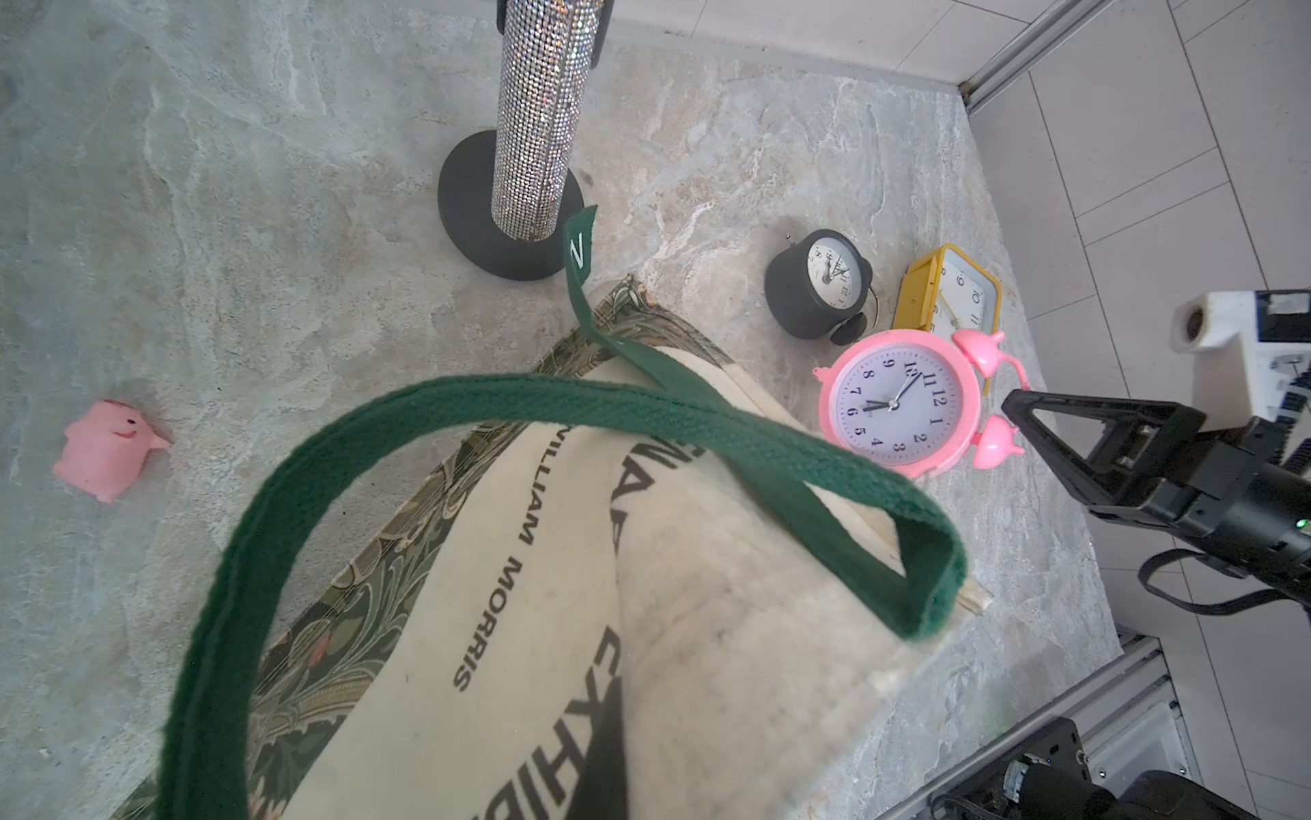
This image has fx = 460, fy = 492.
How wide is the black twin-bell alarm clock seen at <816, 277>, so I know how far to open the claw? About 10.1 centimetres, judging by the image.
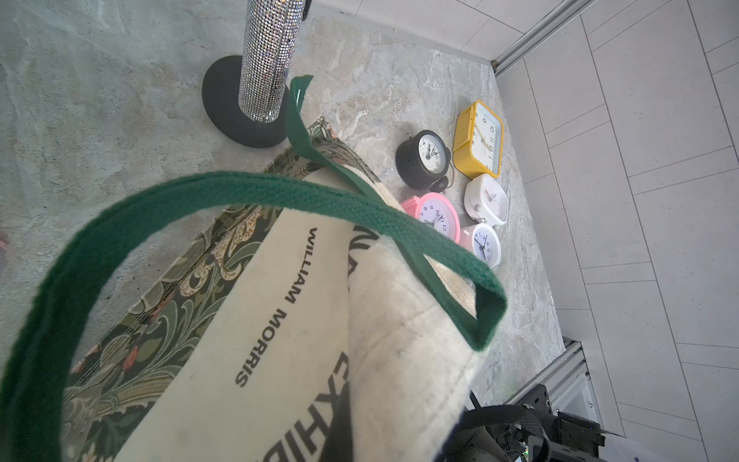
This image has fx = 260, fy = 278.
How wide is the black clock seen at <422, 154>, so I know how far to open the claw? About 9.8 centimetres, judging by the image.
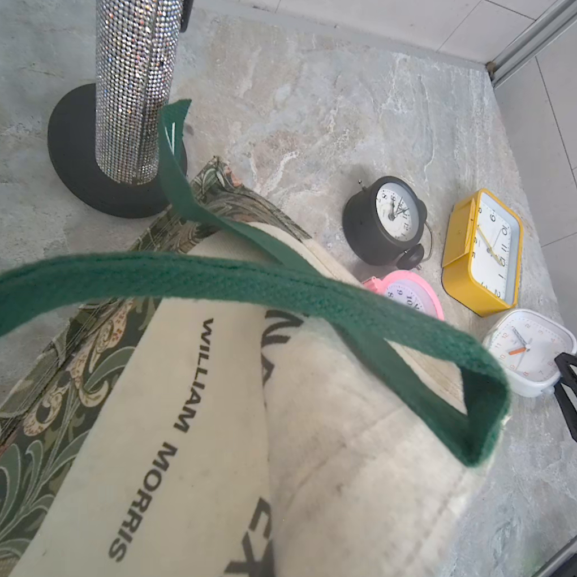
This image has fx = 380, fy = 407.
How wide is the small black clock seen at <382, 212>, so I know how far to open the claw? About 9.7 centimetres, judging by the image.
